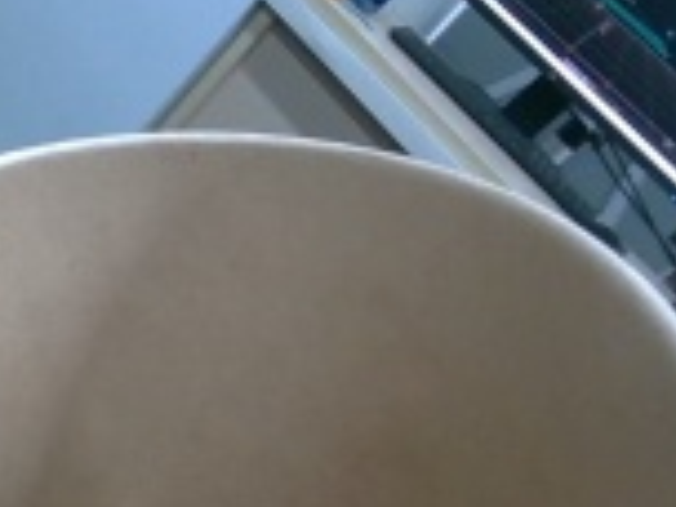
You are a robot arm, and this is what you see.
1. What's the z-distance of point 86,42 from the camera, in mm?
1510 mm
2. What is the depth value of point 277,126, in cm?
144.2 cm
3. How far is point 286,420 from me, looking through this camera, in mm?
118 mm
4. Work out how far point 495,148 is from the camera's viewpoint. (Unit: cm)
152.6 cm
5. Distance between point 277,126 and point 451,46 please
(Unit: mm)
730 mm
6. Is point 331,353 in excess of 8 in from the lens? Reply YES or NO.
NO
